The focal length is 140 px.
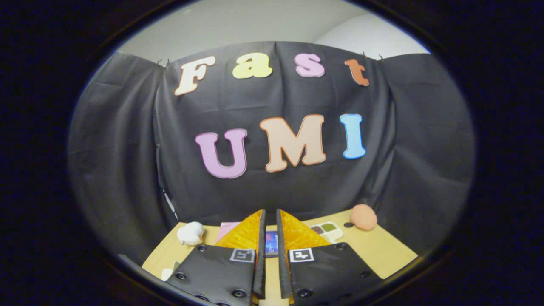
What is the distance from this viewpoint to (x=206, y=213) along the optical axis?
82.9cm

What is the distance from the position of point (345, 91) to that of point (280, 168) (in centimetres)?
72.7

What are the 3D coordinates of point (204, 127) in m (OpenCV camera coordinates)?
(-0.427, -0.217, 0.747)

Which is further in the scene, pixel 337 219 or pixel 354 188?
pixel 354 188

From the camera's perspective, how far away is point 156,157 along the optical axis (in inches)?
27.23

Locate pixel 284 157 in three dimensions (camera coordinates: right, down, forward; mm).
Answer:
(52, -11, 794)

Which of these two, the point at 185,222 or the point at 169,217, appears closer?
the point at 169,217

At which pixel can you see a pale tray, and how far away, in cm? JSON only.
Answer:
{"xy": [329, 230], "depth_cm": 57.2}

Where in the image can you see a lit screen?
[272, 243]

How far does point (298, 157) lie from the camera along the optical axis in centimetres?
79.3

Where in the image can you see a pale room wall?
(254,21)

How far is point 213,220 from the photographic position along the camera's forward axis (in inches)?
33.08

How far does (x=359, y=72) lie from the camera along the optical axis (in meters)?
0.709

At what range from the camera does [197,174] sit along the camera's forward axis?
2.607 feet

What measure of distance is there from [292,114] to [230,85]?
0.430 meters

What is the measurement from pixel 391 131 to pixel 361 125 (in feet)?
0.954

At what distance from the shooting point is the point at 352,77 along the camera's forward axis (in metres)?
0.718

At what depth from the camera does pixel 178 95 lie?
2.249 ft

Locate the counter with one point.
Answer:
(382, 250)

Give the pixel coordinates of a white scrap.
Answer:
(168, 273)

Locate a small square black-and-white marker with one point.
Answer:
(243, 255)

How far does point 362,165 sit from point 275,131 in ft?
2.063
